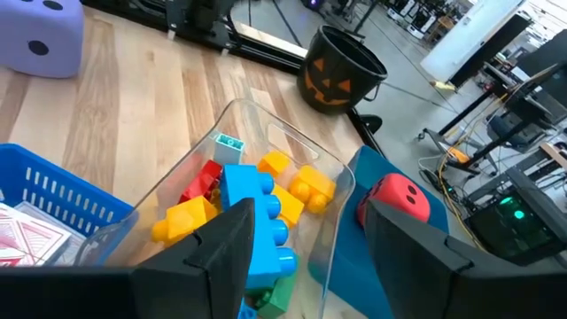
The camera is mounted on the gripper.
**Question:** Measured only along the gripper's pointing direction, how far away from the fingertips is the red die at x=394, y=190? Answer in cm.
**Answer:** 28.0 cm

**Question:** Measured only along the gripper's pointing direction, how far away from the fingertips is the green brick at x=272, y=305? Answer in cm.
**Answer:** 10.7 cm

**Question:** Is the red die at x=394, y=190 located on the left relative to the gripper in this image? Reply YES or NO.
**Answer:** NO

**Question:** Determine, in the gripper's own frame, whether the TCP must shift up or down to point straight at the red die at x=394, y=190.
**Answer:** Down

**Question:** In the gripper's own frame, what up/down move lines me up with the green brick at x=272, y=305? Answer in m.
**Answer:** Down 0.164 m

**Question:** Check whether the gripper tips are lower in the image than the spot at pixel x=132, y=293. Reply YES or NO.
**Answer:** NO

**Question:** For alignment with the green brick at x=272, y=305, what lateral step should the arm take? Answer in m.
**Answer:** Left 0.021 m

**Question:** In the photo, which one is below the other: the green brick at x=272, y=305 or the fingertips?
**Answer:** The green brick at x=272, y=305

